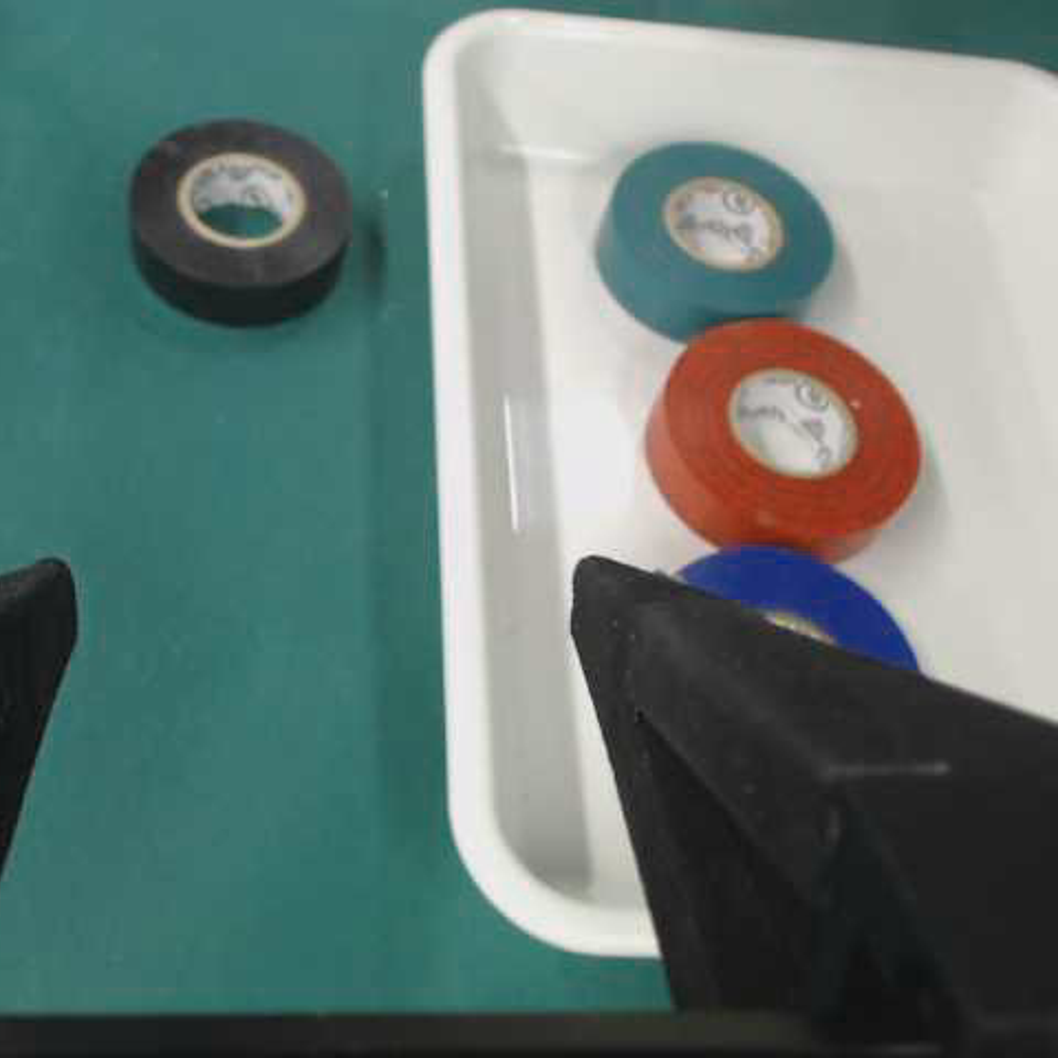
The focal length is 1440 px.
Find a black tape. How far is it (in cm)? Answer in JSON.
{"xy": [272, 281], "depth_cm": 40.4}
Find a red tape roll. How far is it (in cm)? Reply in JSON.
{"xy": [781, 439], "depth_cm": 41.0}
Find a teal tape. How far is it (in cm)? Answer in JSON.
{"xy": [746, 254], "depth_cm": 43.5}
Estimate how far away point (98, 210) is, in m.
0.431
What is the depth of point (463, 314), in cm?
37.4
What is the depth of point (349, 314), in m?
0.423
